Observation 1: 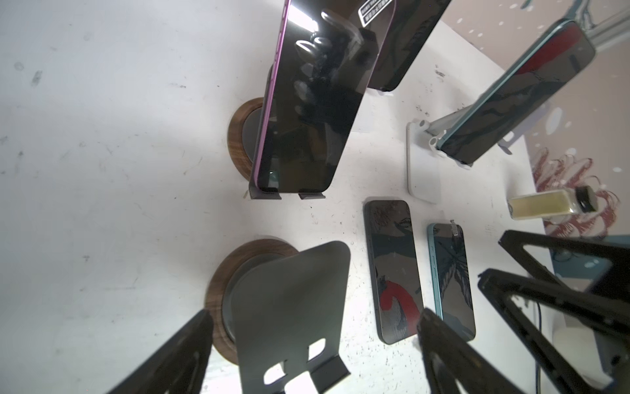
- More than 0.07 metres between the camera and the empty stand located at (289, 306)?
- Yes.
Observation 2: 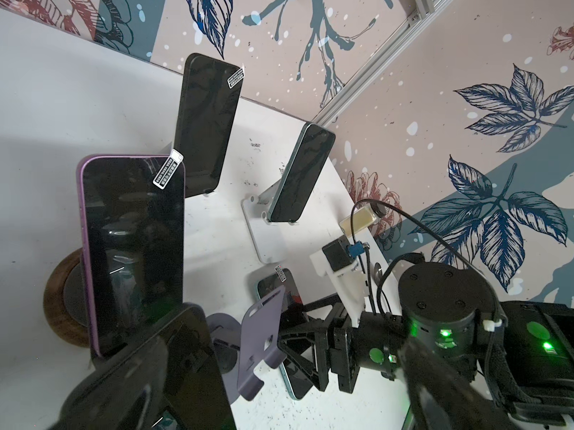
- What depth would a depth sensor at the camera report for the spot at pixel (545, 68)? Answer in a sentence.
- It's about 0.517 metres away.
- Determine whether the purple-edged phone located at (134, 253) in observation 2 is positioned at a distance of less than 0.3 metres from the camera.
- Yes.
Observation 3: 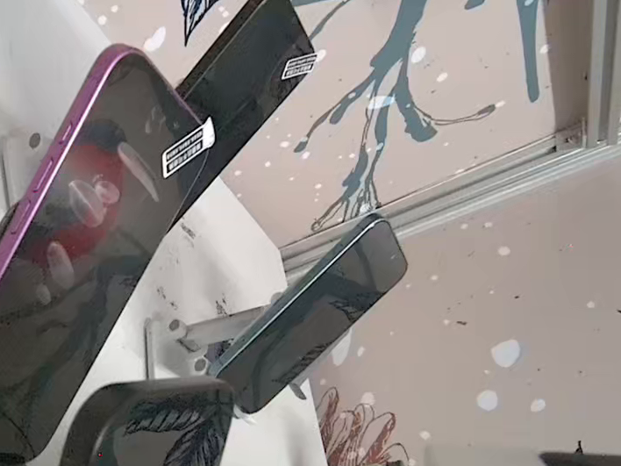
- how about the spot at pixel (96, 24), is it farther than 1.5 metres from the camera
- No.
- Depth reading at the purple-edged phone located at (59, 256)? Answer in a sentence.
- That's 0.186 metres.
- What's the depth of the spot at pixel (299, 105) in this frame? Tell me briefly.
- 0.780 metres, roughly.
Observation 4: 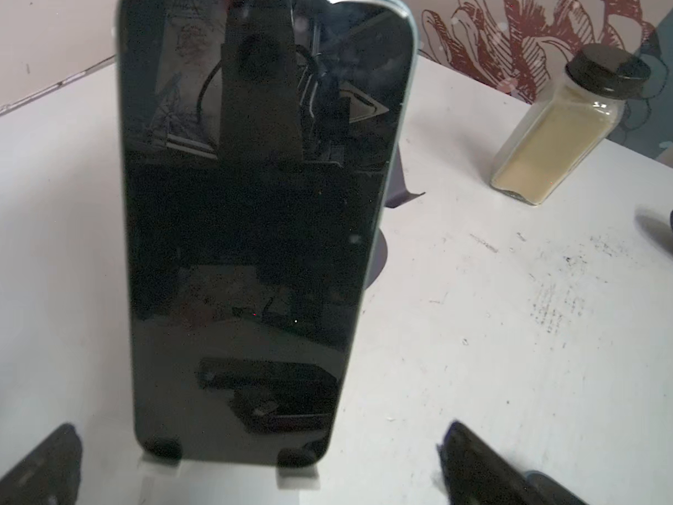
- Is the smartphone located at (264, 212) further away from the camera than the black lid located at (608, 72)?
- No.
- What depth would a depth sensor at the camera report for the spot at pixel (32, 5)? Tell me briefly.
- About 0.269 metres.
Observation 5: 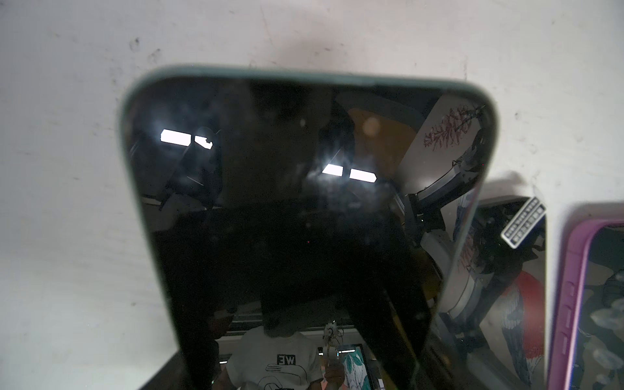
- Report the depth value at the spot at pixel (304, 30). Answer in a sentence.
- The spot at pixel (304, 30) sits about 0.083 metres away.
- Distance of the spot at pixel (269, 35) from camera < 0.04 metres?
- No.
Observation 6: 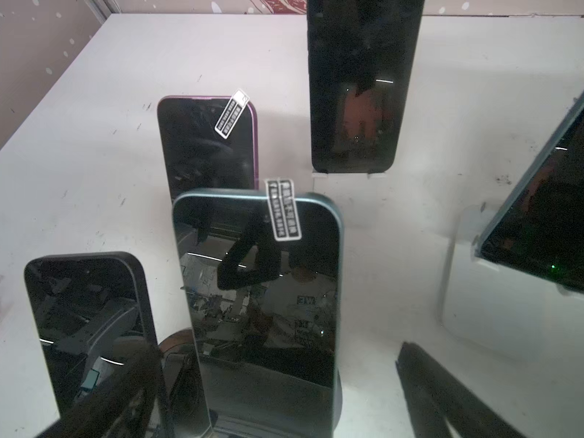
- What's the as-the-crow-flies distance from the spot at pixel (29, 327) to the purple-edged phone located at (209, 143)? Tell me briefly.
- Around 0.297 metres, point to point.
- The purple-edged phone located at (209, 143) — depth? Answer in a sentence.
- I'd estimate 0.166 metres.
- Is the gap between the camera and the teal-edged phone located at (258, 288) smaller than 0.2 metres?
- Yes.
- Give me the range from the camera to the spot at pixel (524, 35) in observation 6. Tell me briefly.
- 0.322 metres.
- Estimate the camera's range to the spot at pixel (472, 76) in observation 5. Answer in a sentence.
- Its depth is about 0.091 metres.
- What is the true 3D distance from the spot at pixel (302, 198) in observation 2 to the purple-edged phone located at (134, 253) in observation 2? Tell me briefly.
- Close to 0.254 metres.
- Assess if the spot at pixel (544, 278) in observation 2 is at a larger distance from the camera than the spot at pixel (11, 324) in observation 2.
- Yes.
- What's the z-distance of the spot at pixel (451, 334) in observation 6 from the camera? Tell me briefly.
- Estimated at 0.208 metres.
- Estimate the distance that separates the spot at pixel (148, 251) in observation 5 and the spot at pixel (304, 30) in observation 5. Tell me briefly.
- Roughly 0.103 metres.
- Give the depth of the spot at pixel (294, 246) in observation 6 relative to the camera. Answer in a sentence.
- It's 0.094 metres away.
